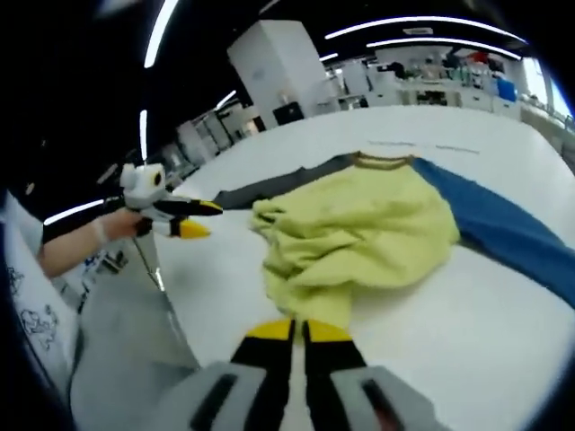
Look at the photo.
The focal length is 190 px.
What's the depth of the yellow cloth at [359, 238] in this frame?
The camera is 20.1 cm from the yellow cloth at [359, 238].
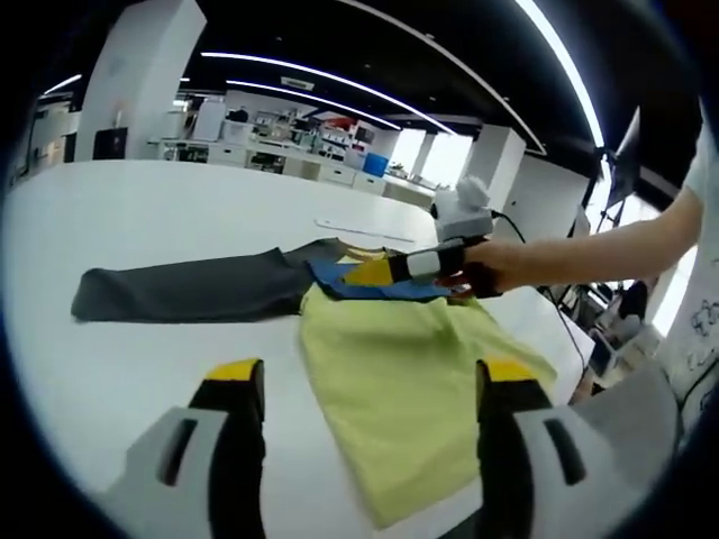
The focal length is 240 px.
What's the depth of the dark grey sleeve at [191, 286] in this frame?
The camera is 22.8 cm from the dark grey sleeve at [191, 286].
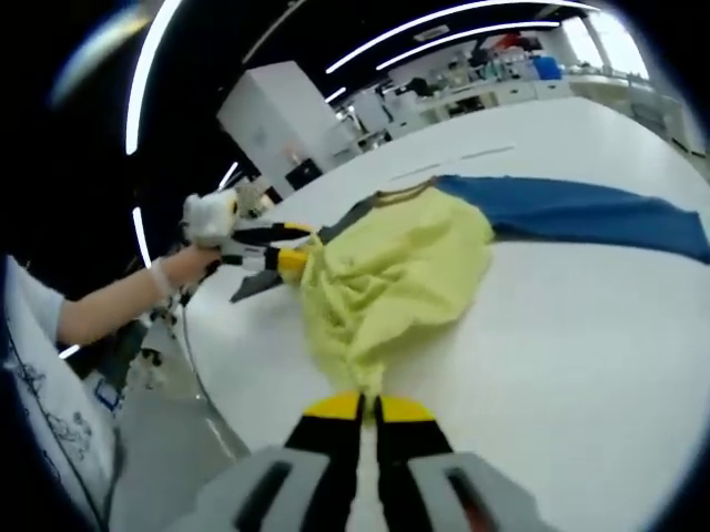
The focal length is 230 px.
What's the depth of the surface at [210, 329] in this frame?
The camera is 56.1 cm from the surface at [210, 329].
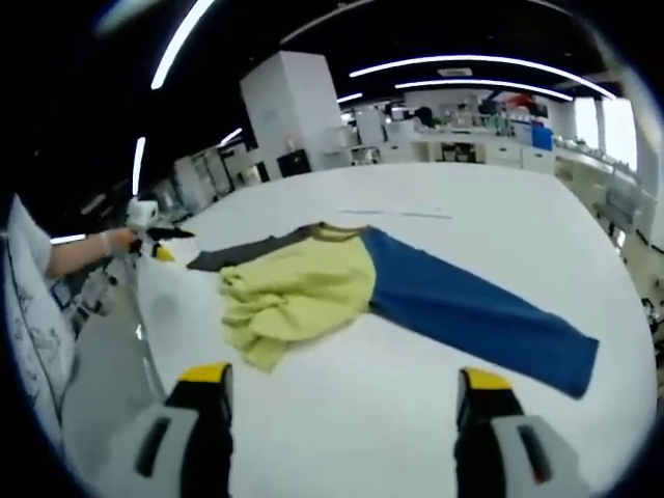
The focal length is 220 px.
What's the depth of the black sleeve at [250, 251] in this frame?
The camera is 50.7 cm from the black sleeve at [250, 251].
